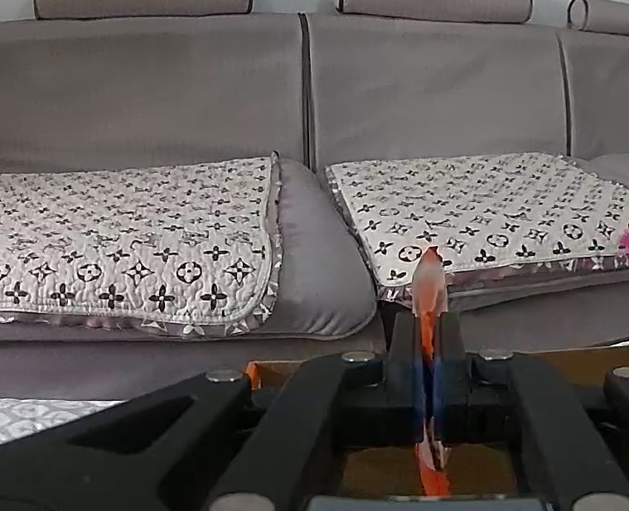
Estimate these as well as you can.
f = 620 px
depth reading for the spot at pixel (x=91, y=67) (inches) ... 45.7
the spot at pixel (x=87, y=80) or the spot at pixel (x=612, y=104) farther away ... spot at pixel (x=612, y=104)
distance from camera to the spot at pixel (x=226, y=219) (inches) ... 31.7
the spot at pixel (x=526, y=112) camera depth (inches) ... 52.5
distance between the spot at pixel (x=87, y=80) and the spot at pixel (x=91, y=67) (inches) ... 1.1
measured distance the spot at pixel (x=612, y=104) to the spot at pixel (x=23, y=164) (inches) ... 54.1
